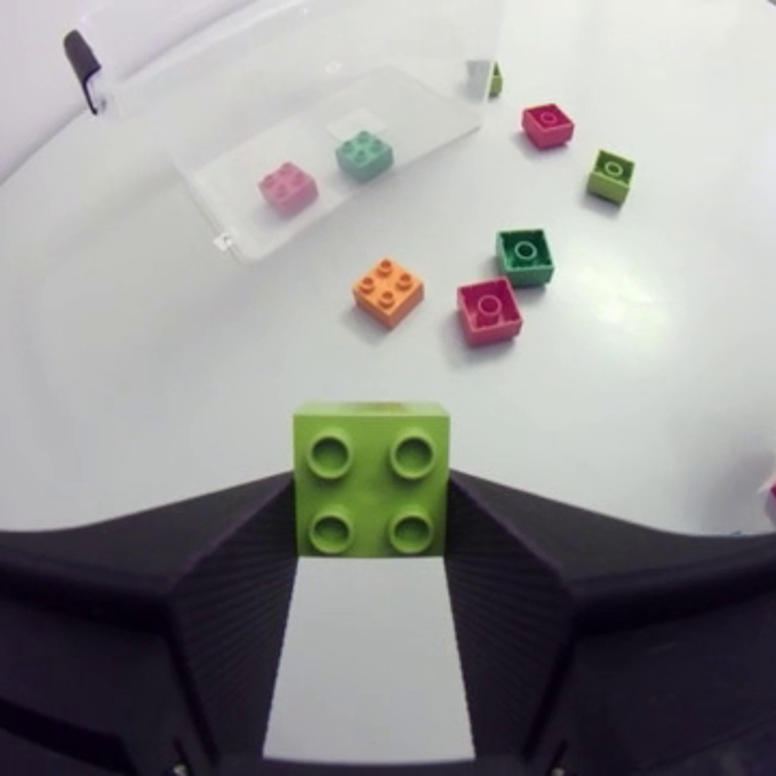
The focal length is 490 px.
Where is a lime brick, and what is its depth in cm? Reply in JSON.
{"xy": [371, 479], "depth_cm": 9.6}
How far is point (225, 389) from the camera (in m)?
0.302
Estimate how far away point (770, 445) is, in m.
0.234
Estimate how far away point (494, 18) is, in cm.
27.2
